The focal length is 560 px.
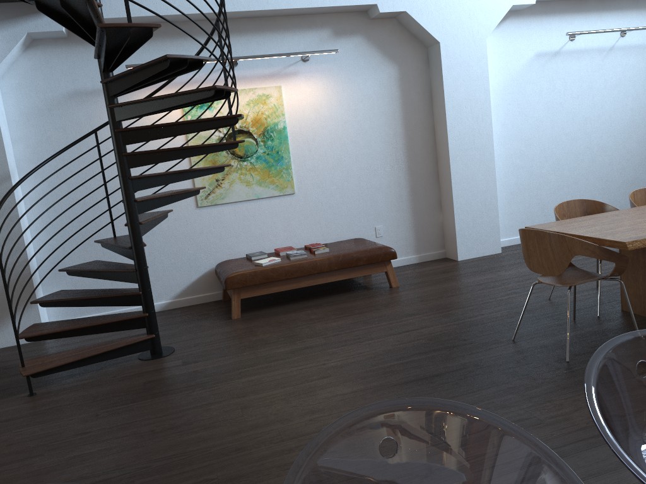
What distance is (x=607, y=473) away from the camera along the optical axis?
7.86ft

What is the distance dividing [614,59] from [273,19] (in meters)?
4.58

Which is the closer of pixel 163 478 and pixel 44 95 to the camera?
pixel 163 478

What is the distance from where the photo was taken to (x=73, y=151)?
18.6 ft

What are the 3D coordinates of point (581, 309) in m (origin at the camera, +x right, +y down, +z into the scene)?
(2.08, 0.54, 4.50)

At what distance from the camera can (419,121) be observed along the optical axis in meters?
6.70

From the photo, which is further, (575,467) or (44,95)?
(44,95)

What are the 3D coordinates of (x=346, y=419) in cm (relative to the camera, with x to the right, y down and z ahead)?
(4, 33, 104)

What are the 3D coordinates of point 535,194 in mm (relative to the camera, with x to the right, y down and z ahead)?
(2774, -621, 7289)

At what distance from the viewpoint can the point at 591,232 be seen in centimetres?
373

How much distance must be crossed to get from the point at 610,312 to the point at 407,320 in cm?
158

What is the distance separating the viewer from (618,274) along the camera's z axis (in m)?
3.69

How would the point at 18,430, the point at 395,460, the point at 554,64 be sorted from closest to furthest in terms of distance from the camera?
the point at 395,460, the point at 18,430, the point at 554,64

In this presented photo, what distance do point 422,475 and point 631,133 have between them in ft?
25.9

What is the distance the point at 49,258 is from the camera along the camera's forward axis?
573cm

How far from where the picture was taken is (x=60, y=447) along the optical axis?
325cm

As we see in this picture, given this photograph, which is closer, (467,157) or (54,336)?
(54,336)

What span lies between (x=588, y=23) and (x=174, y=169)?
553 centimetres

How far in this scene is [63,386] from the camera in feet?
13.8

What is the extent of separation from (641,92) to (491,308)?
476 centimetres

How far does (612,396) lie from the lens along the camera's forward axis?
3.91ft

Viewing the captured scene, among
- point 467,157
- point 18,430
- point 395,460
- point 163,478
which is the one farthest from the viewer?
point 467,157

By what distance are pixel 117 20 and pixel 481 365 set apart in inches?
182
